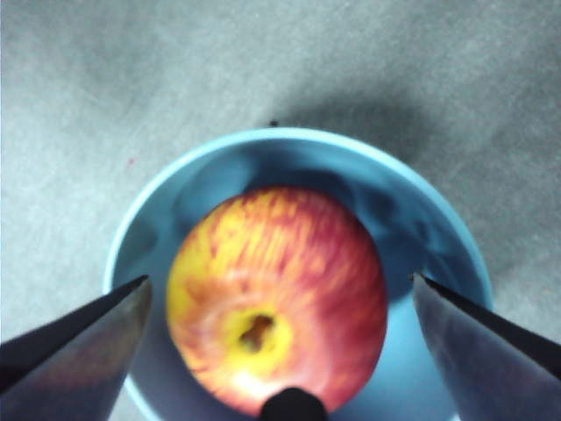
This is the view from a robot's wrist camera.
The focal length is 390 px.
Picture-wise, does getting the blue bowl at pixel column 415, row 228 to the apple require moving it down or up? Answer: down
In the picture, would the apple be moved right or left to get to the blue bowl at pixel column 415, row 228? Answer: right
